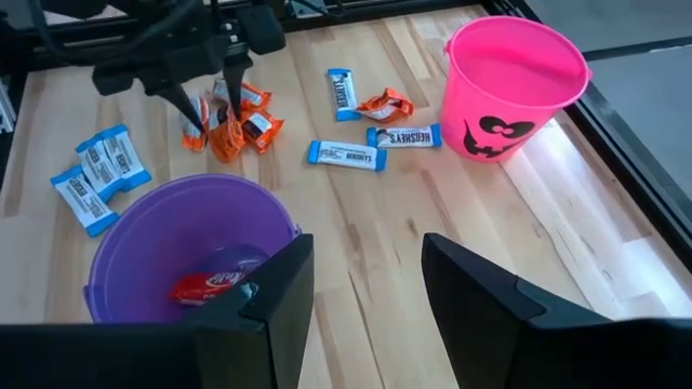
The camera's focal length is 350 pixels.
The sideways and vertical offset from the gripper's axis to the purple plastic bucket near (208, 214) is 135 millimetres left and 75 millimetres down.
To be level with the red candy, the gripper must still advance 183 millimetres.
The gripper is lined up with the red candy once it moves 150 millimetres left and 145 millimetres down.
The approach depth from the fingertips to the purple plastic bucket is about 196 millimetres.
